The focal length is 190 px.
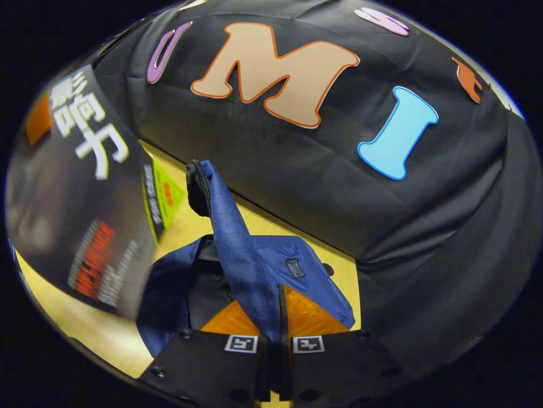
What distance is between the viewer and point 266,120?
440mm

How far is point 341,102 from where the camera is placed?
1.232ft

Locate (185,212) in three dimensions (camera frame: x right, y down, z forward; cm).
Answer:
(-23.7, 2.6, 45.9)

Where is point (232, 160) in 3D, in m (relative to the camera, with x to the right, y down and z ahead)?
(-0.118, -0.150, 0.530)

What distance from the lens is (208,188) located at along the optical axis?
0.146 m

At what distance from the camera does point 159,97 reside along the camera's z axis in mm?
445

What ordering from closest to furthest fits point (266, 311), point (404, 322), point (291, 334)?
point (291, 334) < point (266, 311) < point (404, 322)

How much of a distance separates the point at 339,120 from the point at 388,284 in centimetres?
77.2

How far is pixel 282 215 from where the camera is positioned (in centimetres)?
59.4

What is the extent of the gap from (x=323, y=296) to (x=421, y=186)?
454 mm

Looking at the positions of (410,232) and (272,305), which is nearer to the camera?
(272,305)

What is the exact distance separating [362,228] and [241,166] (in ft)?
1.457

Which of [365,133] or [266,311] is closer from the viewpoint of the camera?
[266,311]

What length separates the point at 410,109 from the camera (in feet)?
1.053

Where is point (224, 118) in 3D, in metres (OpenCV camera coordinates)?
(-0.137, -0.277, 0.457)

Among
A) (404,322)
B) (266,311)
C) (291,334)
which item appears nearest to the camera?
(291,334)

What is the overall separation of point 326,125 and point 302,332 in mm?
481

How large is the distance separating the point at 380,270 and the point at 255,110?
791 millimetres

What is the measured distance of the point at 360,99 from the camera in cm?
35.8

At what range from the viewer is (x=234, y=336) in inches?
2.41

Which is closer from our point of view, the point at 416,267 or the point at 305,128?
the point at 305,128

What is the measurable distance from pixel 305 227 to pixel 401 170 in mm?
371

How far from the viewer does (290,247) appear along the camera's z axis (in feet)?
1.254
